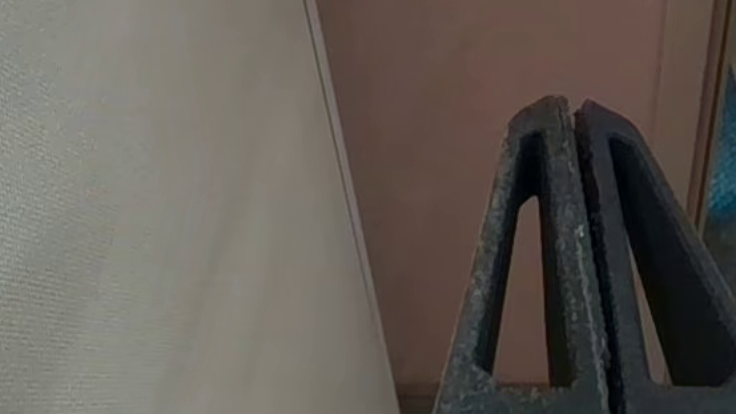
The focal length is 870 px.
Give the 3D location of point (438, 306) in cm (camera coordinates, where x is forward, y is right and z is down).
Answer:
(86.0, 7.2, 9.7)

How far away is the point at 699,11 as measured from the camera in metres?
0.577

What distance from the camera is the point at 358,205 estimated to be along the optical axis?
770mm

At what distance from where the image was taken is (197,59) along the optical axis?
1.244 ft

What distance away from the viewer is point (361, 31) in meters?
0.645

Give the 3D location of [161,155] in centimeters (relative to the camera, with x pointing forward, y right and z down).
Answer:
(33.6, -7.5, -2.0)

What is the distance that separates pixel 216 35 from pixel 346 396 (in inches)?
13.89

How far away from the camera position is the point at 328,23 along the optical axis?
0.641 metres

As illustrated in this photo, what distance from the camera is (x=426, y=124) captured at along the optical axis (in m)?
0.702

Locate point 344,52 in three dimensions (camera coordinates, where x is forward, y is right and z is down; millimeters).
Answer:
(658, -16, -117)

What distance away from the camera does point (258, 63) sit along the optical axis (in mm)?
472

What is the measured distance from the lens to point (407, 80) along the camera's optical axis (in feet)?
2.211

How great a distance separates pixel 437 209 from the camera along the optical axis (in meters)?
0.767

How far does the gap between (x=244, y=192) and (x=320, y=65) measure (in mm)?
209
